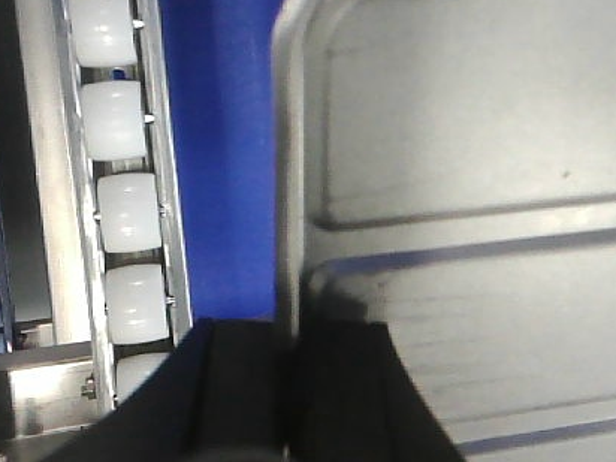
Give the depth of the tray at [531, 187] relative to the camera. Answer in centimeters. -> 12 cm
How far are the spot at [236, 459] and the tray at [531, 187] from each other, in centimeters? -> 7 cm
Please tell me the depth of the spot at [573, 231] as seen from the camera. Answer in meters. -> 0.13 m
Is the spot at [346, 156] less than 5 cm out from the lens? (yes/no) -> No
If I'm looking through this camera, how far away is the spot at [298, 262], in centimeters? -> 11 cm
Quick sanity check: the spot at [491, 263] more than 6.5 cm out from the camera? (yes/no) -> Yes
